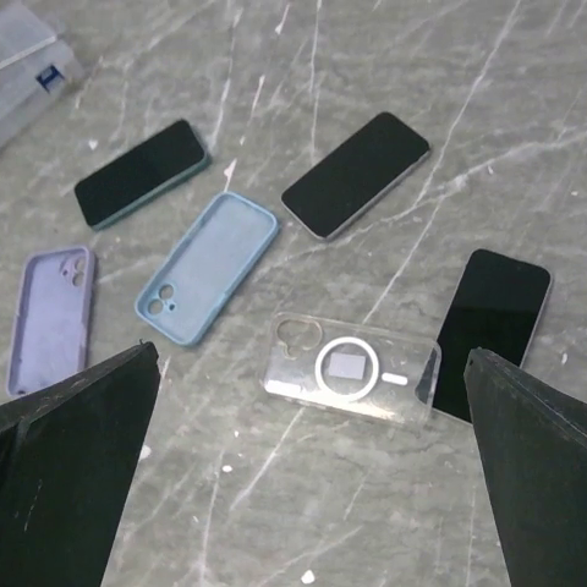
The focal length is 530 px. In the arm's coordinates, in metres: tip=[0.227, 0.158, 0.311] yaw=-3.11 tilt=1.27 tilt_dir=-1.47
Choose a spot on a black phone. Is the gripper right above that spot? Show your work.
Black phone: pixel (343, 186)
Spot straight below the gripper: (403, 455)
Error right in the picture ≈ -0.044 m
Error up in the picture ≈ 0.249 m
Picture right, in the arm's axes = (cos(yaw), sin(yaw)) = (cos(-3.11), sin(-3.11)) = (-1.000, -0.032)
Picture up, in the arm's axes = (-sin(yaw), cos(yaw)) = (0.032, -1.000)
Move = error right * picture right + error up * picture up = -0.044 * (-1.000, -0.032) + 0.249 * (0.032, -1.000) = (0.052, -0.248) m
New position = tip + move = (0.227, 0.158) + (0.052, -0.248) = (0.279, -0.090) m
Distance to move = sqrt(0.052^2 + (-0.248)^2) = 0.253 m
Lined up (within 0.02 m)? 0.253 >= 0.02, so no
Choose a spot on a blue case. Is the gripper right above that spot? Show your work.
Blue case: pixel (217, 253)
Spot straight below the gripper: (403, 455)
Error right in the picture ≈ -0.171 m
Error up in the picture ≈ 0.190 m
Picture right, in the arm's axes = (cos(yaw), sin(yaw)) = (cos(-3.11), sin(-3.11)) = (-1.000, -0.032)
Picture up, in the arm's axes = (-sin(yaw), cos(yaw)) = (0.032, -1.000)
Move = error right * picture right + error up * picture up = -0.171 * (-1.000, -0.032) + 0.190 * (0.032, -1.000) = (0.177, -0.185) m
New position = tip + move = (0.227, 0.158) + (0.177, -0.185) = (0.404, -0.027) m
Distance to move = sqrt(0.177^2 + (-0.185)^2) = 0.256 m
Lined up (within 0.02 m)? 0.256 >= 0.02, so no
